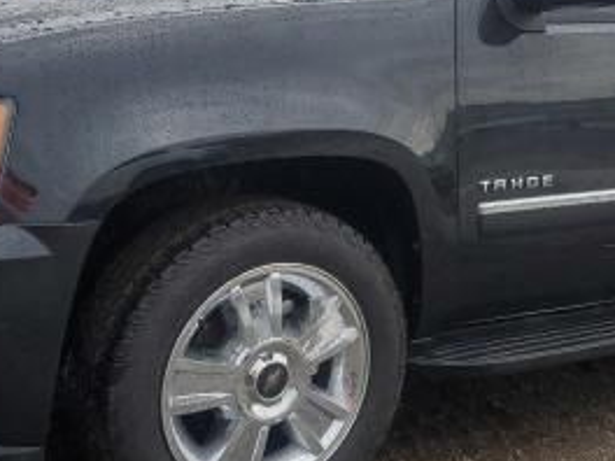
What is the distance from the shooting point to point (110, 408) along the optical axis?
9.21 ft

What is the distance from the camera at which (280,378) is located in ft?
9.94

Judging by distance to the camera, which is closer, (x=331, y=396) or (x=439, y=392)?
(x=331, y=396)

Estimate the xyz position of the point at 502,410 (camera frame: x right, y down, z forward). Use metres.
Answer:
(0.65, 0.60, 4.02)

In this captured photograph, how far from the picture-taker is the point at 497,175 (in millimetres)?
3231

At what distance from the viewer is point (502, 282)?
132 inches

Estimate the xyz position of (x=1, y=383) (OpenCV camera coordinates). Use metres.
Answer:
(-0.66, 0.33, 2.71)

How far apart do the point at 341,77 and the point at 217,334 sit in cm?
69

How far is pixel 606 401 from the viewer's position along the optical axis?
412 centimetres

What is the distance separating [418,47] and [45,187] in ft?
3.34

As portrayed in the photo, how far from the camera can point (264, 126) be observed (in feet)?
9.38

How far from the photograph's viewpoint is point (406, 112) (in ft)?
10.0

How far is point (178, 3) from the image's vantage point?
3033 millimetres

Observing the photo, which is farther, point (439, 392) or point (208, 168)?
point (439, 392)

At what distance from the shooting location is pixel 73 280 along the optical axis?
2716mm

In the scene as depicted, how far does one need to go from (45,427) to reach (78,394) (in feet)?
0.39

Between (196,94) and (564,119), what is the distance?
1091 millimetres

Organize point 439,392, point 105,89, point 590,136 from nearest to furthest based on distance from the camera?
point 105,89
point 590,136
point 439,392

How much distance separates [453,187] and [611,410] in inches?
50.9

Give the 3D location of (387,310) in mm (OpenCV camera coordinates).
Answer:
(207, 206, 3118)

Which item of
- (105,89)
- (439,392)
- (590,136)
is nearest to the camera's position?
(105,89)

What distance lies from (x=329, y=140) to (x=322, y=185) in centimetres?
25
